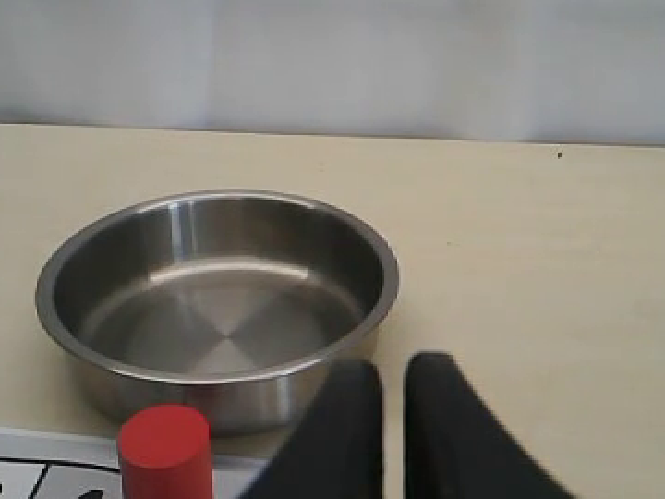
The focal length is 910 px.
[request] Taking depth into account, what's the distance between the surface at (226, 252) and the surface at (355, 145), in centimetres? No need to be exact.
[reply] About 20 centimetres.
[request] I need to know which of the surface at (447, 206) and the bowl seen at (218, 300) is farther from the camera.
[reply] the surface at (447, 206)
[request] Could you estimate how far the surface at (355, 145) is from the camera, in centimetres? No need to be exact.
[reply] Somewhere near 70 centimetres.
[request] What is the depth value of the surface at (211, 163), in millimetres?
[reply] 669 millimetres, roughly.
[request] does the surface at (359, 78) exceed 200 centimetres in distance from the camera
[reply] no
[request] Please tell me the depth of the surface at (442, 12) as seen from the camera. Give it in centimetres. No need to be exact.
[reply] Roughly 66 centimetres from the viewpoint.
